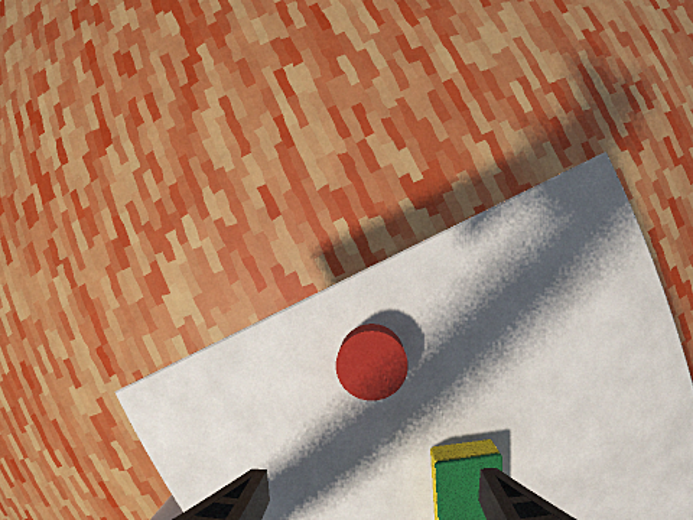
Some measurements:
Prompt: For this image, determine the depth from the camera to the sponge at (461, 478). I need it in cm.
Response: Around 34.7 centimetres

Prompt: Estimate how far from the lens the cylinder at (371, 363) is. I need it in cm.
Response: Around 34.9 centimetres

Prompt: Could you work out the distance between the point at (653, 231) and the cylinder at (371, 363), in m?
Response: Around 1.008 metres

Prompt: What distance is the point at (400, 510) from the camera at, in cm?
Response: Around 38.9 centimetres

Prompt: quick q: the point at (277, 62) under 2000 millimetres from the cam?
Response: Yep

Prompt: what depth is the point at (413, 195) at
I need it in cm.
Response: Around 102.7 centimetres

